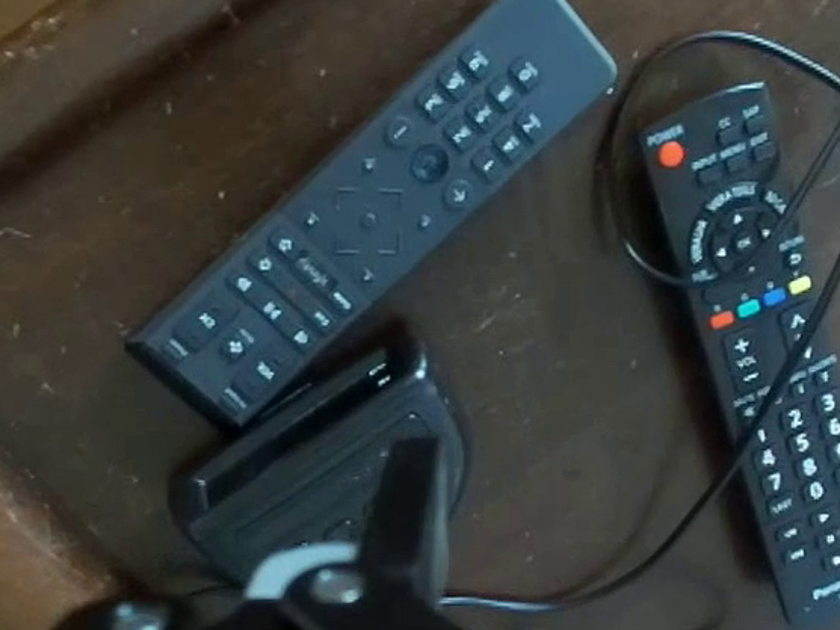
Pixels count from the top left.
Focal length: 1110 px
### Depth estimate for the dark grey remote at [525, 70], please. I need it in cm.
about 35 cm

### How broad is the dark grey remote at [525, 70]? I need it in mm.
about 43 mm

